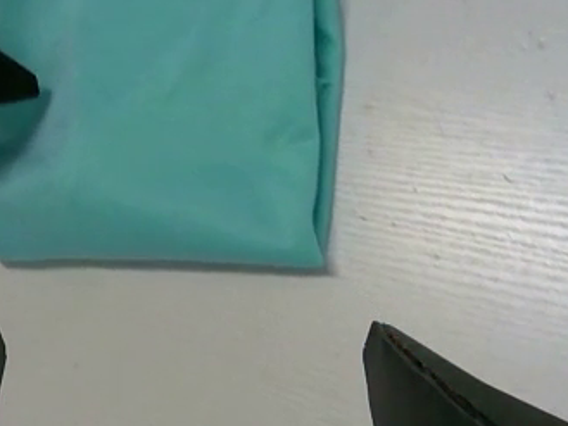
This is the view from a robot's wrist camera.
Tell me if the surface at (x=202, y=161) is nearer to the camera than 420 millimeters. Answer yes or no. yes
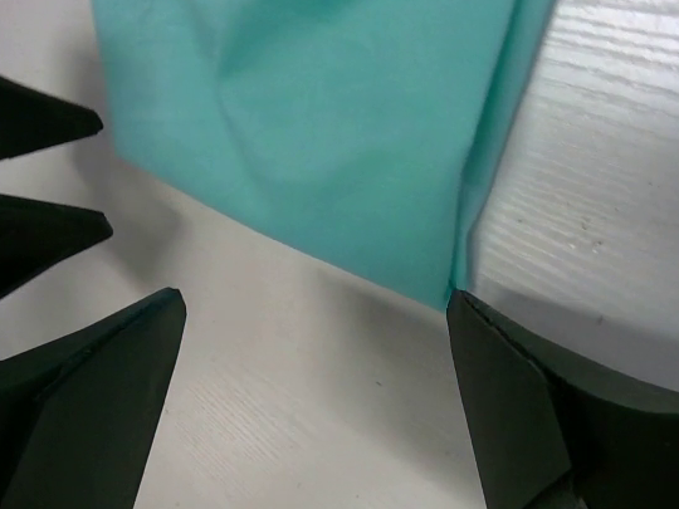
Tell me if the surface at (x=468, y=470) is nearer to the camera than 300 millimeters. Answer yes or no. yes
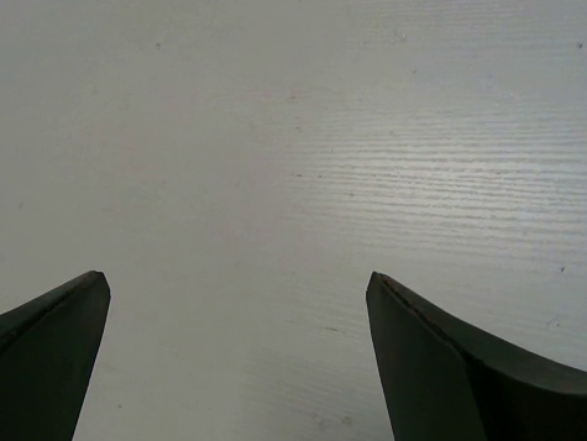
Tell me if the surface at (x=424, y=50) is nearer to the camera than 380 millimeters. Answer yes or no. yes
